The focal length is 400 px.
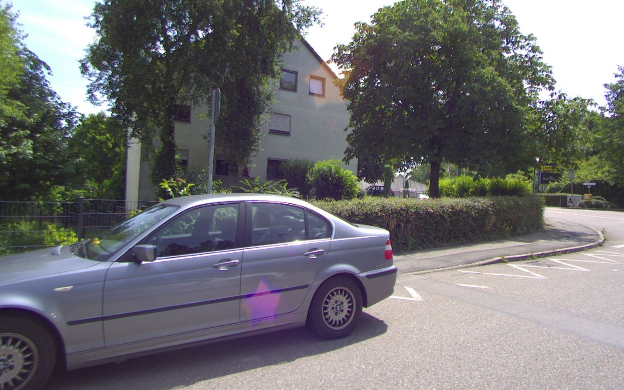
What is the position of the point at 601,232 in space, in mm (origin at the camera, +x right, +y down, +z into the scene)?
(10049, 1259, 13966)

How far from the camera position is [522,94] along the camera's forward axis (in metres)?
15.3

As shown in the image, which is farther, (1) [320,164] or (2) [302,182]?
(2) [302,182]

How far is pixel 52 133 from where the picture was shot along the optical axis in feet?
37.8

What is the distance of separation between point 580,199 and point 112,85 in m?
40.0

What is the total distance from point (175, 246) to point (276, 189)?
55.3 feet

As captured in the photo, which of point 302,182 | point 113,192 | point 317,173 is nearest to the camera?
point 317,173

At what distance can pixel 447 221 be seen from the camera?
406 inches

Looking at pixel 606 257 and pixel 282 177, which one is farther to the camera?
pixel 282 177

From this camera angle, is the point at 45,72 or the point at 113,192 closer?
the point at 45,72

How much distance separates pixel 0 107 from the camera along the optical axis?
32.8 feet

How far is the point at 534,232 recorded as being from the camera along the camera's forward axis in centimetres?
1261

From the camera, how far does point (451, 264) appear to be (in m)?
7.94

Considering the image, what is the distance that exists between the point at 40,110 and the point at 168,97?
724 cm

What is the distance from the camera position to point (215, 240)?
4.64m

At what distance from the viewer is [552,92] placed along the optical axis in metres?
13.8

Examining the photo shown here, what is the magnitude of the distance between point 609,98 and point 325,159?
30.1 m

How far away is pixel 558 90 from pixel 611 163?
1124 inches

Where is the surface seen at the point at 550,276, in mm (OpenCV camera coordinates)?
(4105, 1343, 6953)

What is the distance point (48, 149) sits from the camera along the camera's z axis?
1238 centimetres

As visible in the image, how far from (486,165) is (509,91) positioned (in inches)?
95.7

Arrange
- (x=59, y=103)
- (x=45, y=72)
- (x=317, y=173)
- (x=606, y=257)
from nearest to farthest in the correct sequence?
(x=606, y=257)
(x=59, y=103)
(x=45, y=72)
(x=317, y=173)

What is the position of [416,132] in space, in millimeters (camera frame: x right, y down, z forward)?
(4206, -2430, 16140)
